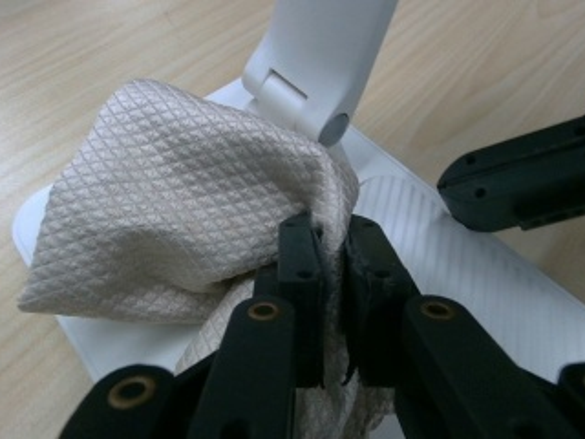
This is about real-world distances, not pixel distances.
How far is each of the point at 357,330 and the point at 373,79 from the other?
0.160m

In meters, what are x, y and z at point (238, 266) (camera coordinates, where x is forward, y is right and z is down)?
(0.092, -0.012, 0.011)

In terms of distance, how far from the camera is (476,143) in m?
0.180

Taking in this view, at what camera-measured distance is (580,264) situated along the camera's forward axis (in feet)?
0.484

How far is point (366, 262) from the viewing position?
7.6cm

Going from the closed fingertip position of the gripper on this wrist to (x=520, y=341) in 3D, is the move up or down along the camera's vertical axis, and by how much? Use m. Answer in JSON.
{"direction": "down", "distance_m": 0.026}

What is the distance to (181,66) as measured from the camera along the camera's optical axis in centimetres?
20.3

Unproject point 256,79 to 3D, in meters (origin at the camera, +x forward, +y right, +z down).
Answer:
(0.133, -0.012, -0.047)

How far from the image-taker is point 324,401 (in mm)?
79

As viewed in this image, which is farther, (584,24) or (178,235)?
(584,24)

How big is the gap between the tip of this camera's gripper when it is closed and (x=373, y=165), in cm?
4.7

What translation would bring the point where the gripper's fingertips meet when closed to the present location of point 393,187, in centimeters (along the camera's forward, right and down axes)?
(2.3, 2.5, -1.9)

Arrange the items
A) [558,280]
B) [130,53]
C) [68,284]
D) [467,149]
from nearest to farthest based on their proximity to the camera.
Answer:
[68,284]
[558,280]
[467,149]
[130,53]

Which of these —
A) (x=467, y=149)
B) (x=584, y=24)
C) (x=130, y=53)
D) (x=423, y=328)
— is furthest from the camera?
(x=584, y=24)

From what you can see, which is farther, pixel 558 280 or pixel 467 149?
pixel 467 149

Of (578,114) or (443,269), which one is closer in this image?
(443,269)

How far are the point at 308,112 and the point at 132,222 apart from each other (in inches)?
2.51

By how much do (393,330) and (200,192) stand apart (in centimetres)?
4.9

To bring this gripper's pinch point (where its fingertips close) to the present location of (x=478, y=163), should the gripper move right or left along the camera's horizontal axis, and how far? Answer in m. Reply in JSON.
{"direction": "right", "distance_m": 0.043}

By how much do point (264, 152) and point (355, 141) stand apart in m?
0.074

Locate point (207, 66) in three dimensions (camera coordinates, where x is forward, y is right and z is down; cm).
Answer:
(20.4, -4.4, -7.9)

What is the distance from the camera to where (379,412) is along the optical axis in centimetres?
8.2

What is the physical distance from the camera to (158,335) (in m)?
0.117

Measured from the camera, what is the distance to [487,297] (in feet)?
0.377

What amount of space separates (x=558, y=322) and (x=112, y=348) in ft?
0.434

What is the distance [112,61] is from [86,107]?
1.37 inches

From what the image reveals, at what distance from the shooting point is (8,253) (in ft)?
0.469
